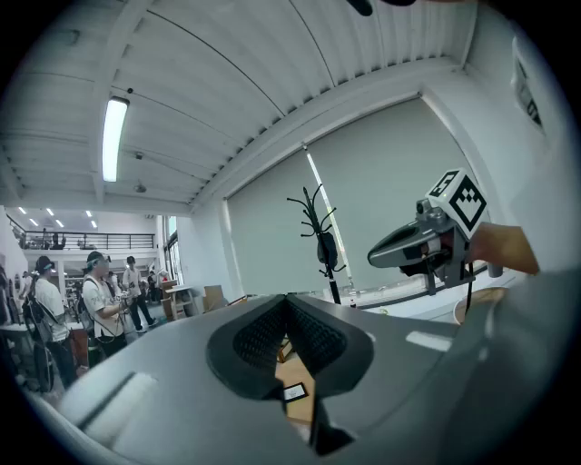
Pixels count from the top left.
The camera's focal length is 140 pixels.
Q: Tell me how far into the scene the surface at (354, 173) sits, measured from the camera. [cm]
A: around 141.3 cm
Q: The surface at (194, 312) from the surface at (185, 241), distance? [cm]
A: around 181.7 cm
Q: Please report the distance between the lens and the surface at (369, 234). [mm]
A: around 1330 mm
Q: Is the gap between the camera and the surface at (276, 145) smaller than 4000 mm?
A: yes
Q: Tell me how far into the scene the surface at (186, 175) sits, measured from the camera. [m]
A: around 1.955 m
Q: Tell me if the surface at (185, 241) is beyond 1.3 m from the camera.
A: yes
